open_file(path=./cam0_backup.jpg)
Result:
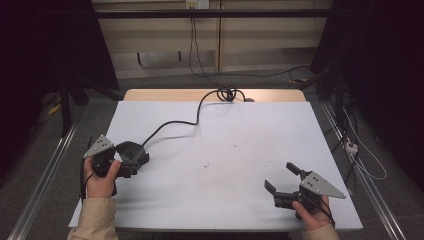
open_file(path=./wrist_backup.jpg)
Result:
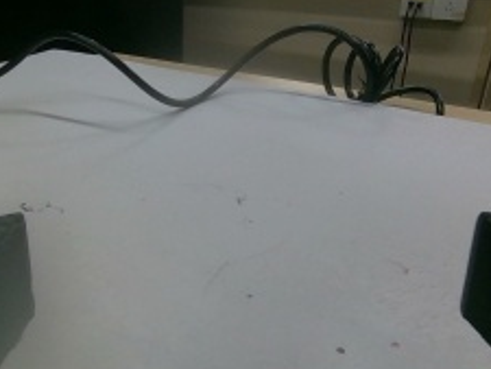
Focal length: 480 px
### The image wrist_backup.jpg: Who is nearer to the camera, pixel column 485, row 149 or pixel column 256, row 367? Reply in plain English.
Looking at pixel column 485, row 149 and pixel column 256, row 367, the camera sits closer to pixel column 256, row 367.

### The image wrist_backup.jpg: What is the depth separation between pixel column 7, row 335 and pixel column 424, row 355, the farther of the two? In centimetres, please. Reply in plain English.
The depth offset of pixel column 424, row 355 relative to pixel column 7, row 335 is 11.0 centimetres.

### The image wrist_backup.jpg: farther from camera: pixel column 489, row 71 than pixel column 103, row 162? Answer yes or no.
Yes.

